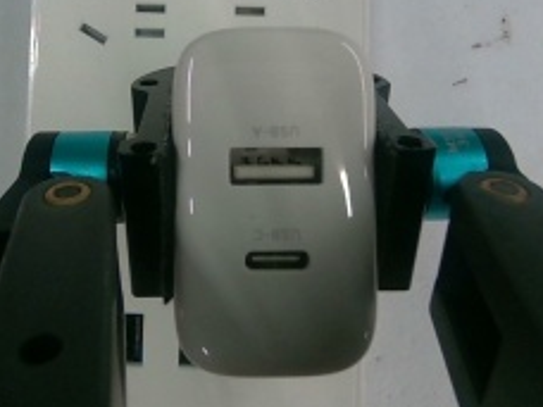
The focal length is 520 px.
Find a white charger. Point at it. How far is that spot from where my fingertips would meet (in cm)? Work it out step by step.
Where the fingertips would meet: at (254, 167), depth ≈ 11.2 cm
White charger: at (272, 210), depth ≈ 8.4 cm
Ahead = object depth - fingertip depth = 8.4 - 11.2 = -2.8 cm
Right of the fingertips ≈ 0.1 cm
Down from the fingertips ≈ 0.5 cm
Total distance = sqrt(ahead^2 + right^2 + down^2) = sqrt((-2.8)^2 + 0.1^2 + 0.5^2) = 2.8 cm
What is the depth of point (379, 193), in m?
0.088
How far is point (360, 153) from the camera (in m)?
0.086
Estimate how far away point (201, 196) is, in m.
0.085
